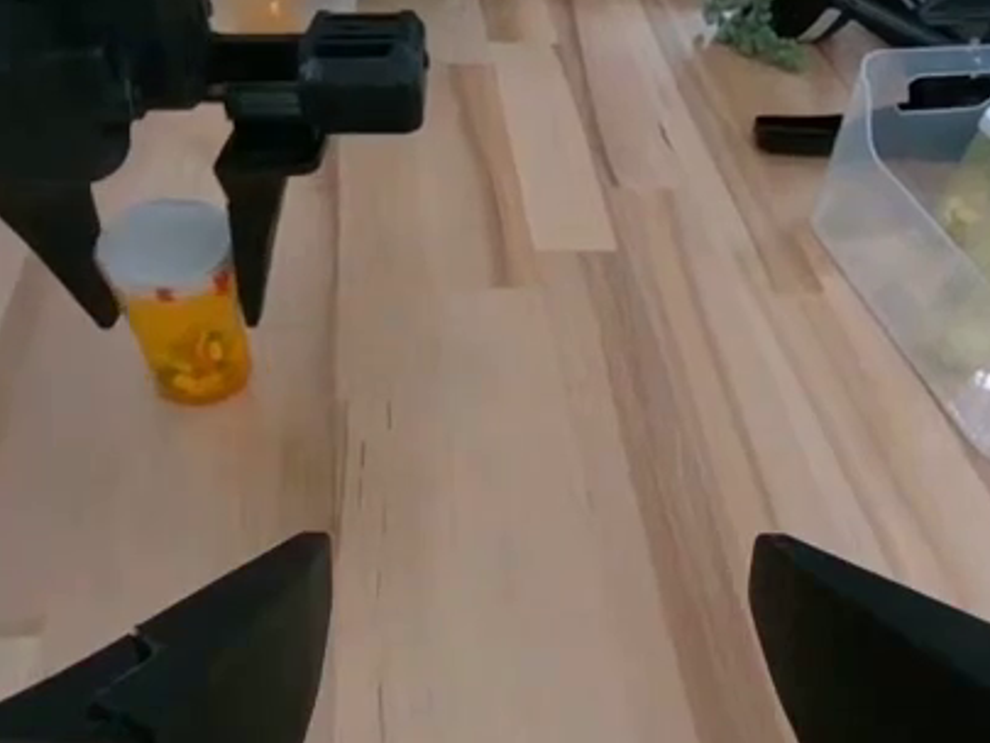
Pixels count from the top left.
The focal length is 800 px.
The depth of the white cap at (165, 248) is 26.4 cm.
The real width of the white cap at (165, 248) is roughly 4.4 cm.
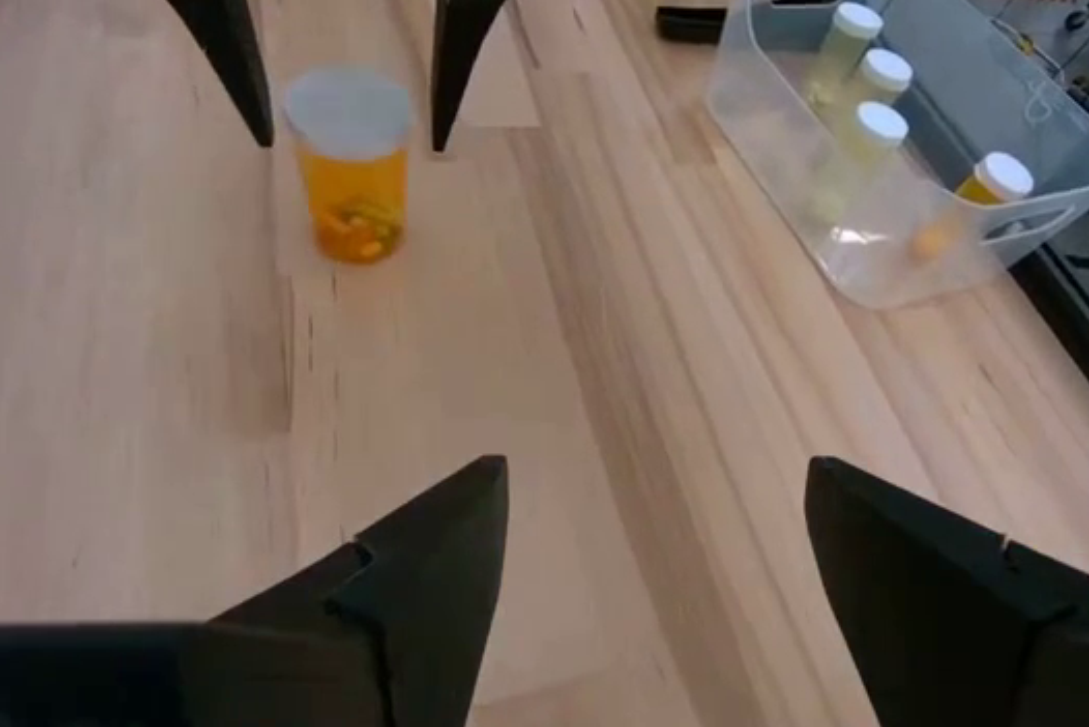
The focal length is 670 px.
The depth of the white cap at (346, 106) is 24.2 cm.
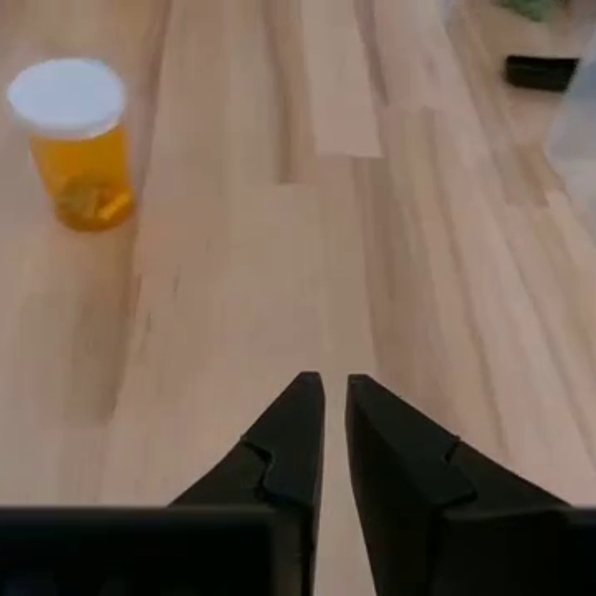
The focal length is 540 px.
The depth of the white cap at (67, 98) is 21.5 cm.
